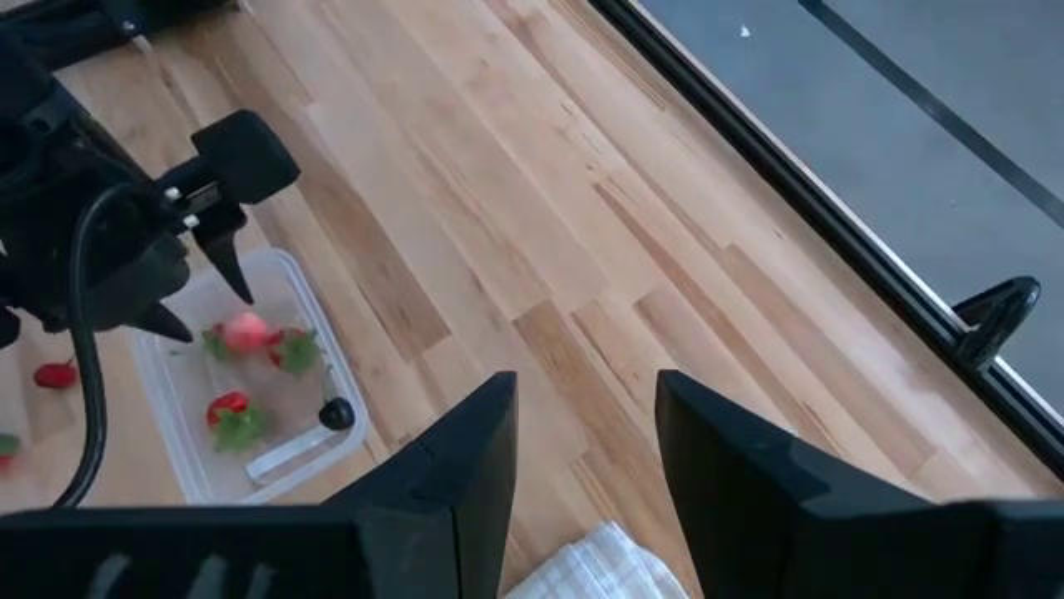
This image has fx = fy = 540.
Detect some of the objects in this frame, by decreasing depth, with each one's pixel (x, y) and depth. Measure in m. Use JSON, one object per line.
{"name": "clear plastic container", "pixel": [180, 381], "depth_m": 0.421}
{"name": "red strawberry", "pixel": [62, 375], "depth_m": 0.412}
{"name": "red strawberry", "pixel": [295, 351], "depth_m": 0.407}
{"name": "black round object", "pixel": [338, 413], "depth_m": 0.395}
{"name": "red strawberry", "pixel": [235, 423], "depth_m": 0.388}

